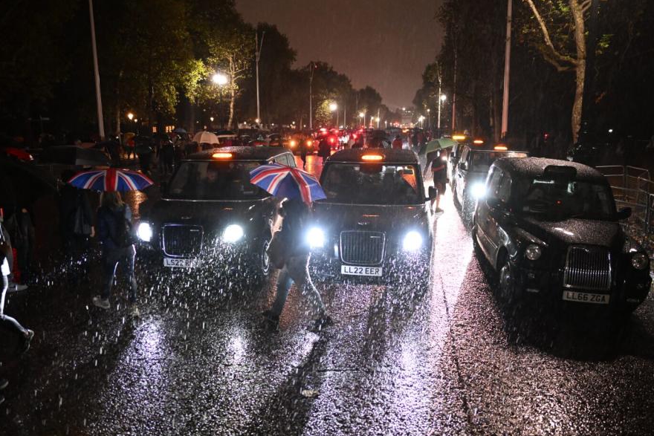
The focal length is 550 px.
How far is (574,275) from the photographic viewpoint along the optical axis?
6.78 metres

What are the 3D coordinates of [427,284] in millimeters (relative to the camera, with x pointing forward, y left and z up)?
(8208, -1499, -997)

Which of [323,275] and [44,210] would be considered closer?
[323,275]

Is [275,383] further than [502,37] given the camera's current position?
No

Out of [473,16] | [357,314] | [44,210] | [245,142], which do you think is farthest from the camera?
[473,16]

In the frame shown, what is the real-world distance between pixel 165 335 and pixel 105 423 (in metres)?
1.94

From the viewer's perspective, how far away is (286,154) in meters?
10.5

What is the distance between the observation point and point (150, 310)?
731 centimetres

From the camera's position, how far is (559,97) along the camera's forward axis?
41639mm

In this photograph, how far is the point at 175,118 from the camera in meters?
62.2

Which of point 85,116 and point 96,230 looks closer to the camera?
point 96,230

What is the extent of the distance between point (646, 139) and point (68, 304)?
47.5 metres

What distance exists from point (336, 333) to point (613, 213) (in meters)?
4.39

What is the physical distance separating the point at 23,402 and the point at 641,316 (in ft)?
24.5

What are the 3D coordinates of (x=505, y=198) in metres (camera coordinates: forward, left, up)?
(8.57, -2.77, 0.30)

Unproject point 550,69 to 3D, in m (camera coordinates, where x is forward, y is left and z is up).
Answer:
(41.13, -16.59, 11.04)

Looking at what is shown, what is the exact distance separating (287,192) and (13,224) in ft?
13.4

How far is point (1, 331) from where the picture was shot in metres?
6.64

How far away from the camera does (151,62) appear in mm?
39537

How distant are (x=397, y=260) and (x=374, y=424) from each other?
3387mm

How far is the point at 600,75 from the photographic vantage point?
3504 centimetres

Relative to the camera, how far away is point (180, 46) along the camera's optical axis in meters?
41.0

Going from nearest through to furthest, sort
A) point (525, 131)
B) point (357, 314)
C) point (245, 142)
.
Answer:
point (357, 314) → point (245, 142) → point (525, 131)
